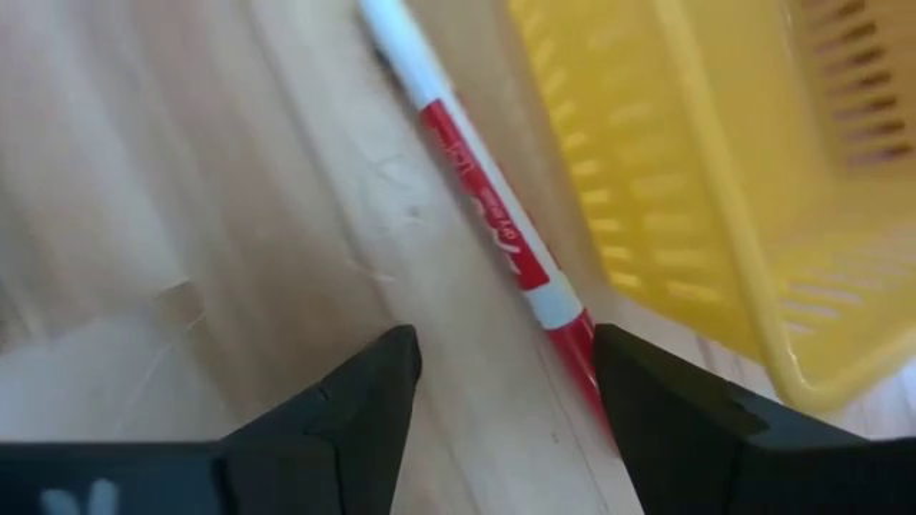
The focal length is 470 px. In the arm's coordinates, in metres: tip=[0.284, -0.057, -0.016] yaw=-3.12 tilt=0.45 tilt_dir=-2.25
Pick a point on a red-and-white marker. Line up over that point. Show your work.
Red-and-white marker: pixel (494, 229)
Where the gripper would land: (498, 335)
Error right in the image ~ -0.003 m
Error up in the image ~ 0.025 m
Image right, in the arm's axes = (cos(yaw), sin(yaw)) = (cos(-3.12), sin(-3.12)) = (-1.000, -0.022)
Image up, in the arm's axes = (-sin(yaw), cos(yaw)) = (0.022, -1.000)
Move = error right * image right + error up * image up = -0.003 * (-1.000, -0.022) + 0.025 * (0.022, -1.000) = (0.004, -0.025) m
New position = tip + move = (0.284, -0.057) + (0.004, -0.025) = (0.288, -0.082) m
Length of the move = sqrt(0.004**2 + (-0.025)**2) = 0.025 m
Lined up before moving (within 0.02 m)? 0.025 >= 0.02, so no
